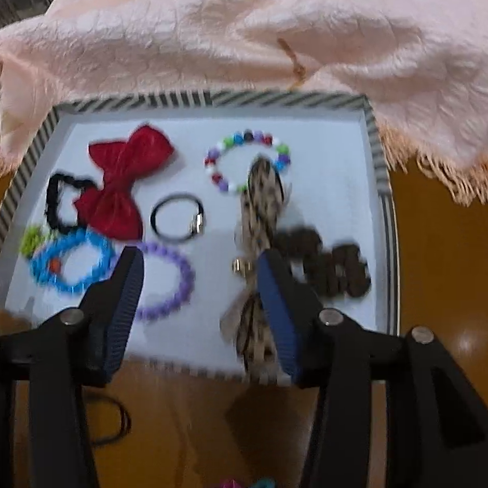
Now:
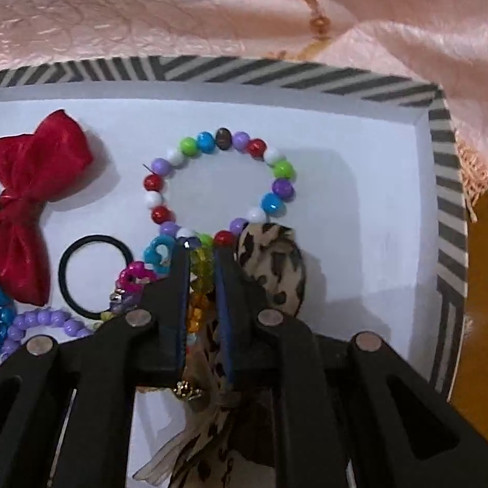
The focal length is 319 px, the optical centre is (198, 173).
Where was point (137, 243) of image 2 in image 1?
[204, 196]
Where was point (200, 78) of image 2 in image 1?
[233, 103]
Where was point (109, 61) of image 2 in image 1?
[178, 94]
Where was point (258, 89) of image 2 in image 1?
[267, 107]
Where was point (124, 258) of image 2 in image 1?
[197, 205]
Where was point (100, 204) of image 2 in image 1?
[176, 177]
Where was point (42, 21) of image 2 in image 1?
[117, 68]
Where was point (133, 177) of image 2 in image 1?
[196, 160]
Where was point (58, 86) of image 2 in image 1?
[135, 111]
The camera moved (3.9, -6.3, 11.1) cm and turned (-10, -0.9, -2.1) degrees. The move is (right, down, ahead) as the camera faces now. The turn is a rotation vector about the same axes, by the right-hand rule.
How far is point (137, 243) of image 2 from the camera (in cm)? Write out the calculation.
Match in image 1: (204, 196)
Lens distortion: small
With the camera's turn undone = (204, 196) rotated by (10, 0.9, 2.1) degrees = (209, 140)
Shift in y = 140 - 243 = -103 px
Pixels from centre = 140 - 173 = -33 px
Depth = (focal length * move down - pixels from centre * move ahead) / shift = (319 * (-6.3) - (-33) * 11.1) / (-103) = (-2009.7 - (-366.3)) / (-103) = -1643.4 / (-103) = 16.0 cm
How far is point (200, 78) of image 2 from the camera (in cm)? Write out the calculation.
Match in image 1: (233, 103)
Lens distortion: small
With the camera's turn undone = (233, 103) rotated by (10, 0.9, 2.1) degrees = (244, 43)
Shift in x = 244 - 200 = 44 px
Pixels from centre = 244 - 198 = 46 px
Depth = (focal length * move right - pixels from centre * move ahead) / shift = (319 * 3.9 - 46 * 11.1) / 44 = (1244.1 - 510.6) / 44 = 733.5 / 44 = 16.7 cm
